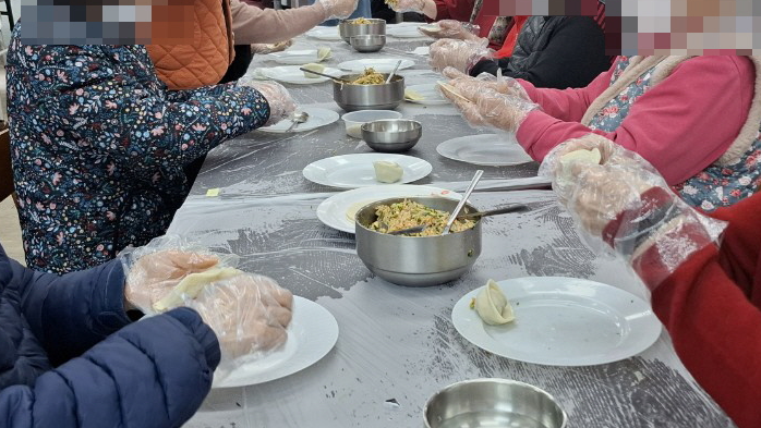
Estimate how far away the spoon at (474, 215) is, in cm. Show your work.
Opposite edges: (402, 236), (528, 206)
True span across the line of sight: about 17.9 cm
Span in pixels = sqrt((528 - 402)^2 + (236 - 206)^2) = 130 px
Focal length: about 930 px
Depth = focal length * true span / span in pixels = 930 * 17.9 / 130 = 128.1 cm
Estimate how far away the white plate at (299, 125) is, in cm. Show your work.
Opposite edges: (257, 130), (339, 114)
True span across the line of sight: about 19.2 cm
Span in pixels = sqrt((339 - 257)^2 + (130 - 114)^2) = 84 px
Depth = focal length * true span / span in pixels = 930 * 19.2 / 84 = 212.6 cm
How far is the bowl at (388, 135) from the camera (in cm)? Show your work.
Opposite edges: (361, 135), (421, 135)
True span across the line of sight: about 13.1 cm
Span in pixels = 421 - 361 = 60 px
Depth = focal length * true span / span in pixels = 930 * 13.1 / 60 = 203.1 cm
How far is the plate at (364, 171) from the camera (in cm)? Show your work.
Opposite edges: (303, 176), (430, 164)
True span across the line of sight: about 23.6 cm
Span in pixels = sqrt((430 - 303)^2 + (176 - 164)^2) = 128 px
Depth = focal length * true span / span in pixels = 930 * 23.6 / 128 = 171.5 cm
